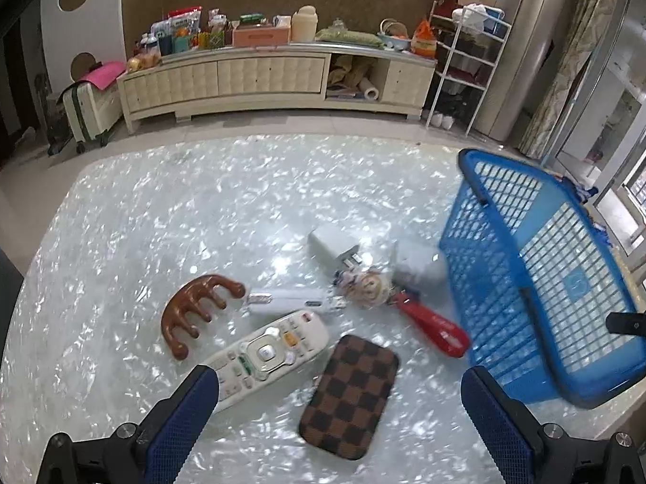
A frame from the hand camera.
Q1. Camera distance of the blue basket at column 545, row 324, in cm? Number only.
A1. 16.2

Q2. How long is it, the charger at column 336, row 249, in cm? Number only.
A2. 6.5

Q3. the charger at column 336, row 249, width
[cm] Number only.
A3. 4.3

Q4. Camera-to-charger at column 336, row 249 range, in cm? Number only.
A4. 31.8

